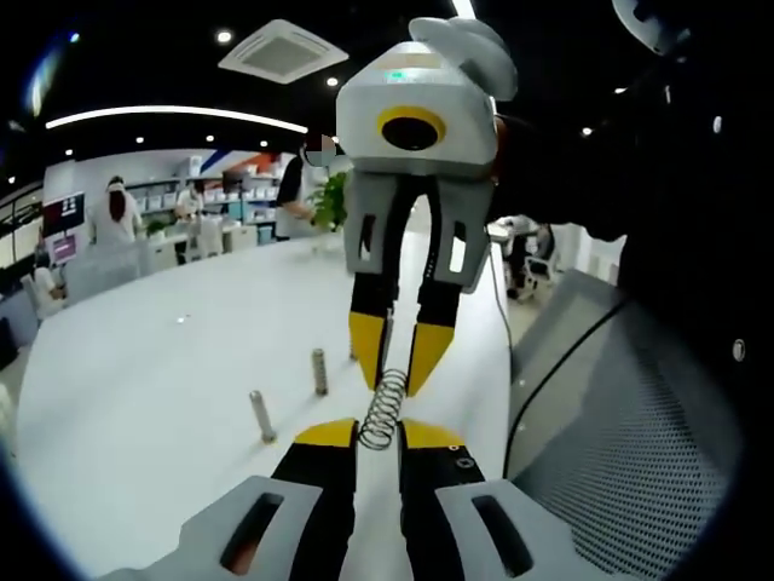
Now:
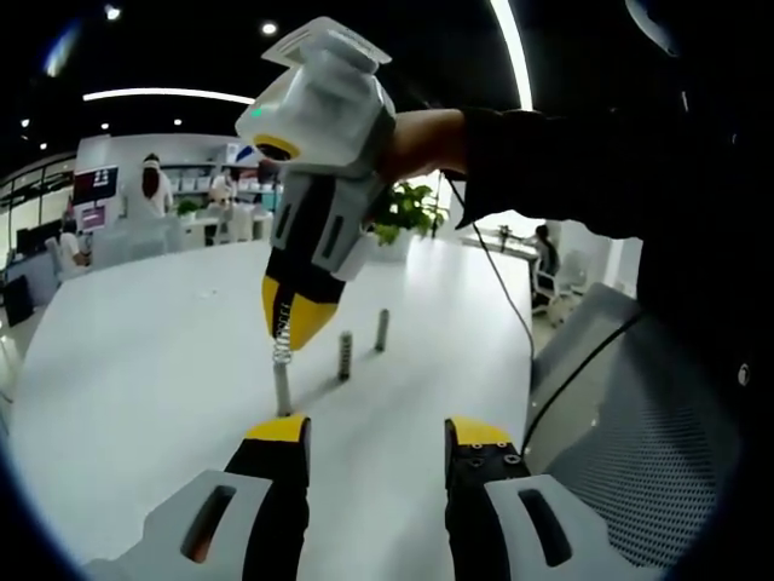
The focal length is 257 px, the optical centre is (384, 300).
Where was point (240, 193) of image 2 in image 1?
[206, 205]
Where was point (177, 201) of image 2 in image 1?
[145, 221]
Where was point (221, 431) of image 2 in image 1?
[213, 461]
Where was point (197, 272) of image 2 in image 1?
[171, 296]
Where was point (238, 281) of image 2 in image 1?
[211, 300]
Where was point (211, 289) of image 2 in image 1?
[185, 313]
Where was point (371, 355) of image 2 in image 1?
[347, 366]
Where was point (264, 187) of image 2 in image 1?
[230, 196]
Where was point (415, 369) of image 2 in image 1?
hidden
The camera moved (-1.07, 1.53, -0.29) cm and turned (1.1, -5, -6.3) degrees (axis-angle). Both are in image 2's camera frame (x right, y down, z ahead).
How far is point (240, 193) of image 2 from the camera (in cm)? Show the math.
In image 1: (206, 205)
Lens distortion: too large to triangulate
Estimated depth ≈ 363.1 cm
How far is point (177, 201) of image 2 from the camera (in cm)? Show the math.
In image 1: (145, 221)
Lens distortion: too large to triangulate
Estimated depth ≈ 292.7 cm
